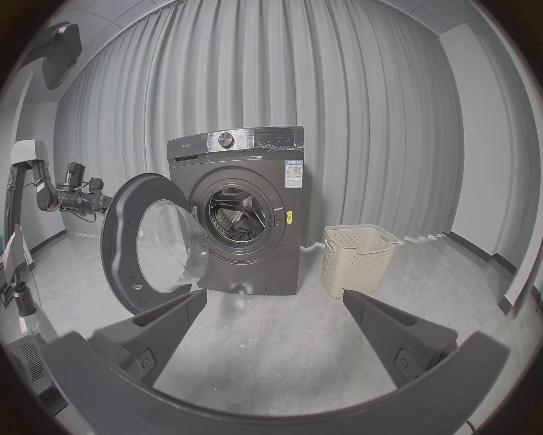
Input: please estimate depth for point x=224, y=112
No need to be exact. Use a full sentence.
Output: From the viewpoint of this photo, point x=224, y=112 is 36 in away.
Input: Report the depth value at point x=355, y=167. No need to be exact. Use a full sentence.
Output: Point x=355, y=167 is at a depth of 41 in.
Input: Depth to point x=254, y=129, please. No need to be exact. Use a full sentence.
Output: Looking through the camera, point x=254, y=129 is about 20 in away.
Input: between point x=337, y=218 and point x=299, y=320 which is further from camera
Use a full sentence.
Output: Between point x=299, y=320 and point x=337, y=218, the one that lies farther from the camera is point x=337, y=218.
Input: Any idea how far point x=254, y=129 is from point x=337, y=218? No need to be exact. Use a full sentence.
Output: Point x=254, y=129 and point x=337, y=218 sit about 38 in from each other.
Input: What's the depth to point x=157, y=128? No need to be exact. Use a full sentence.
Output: The picture puts point x=157, y=128 at a depth of 37 in.
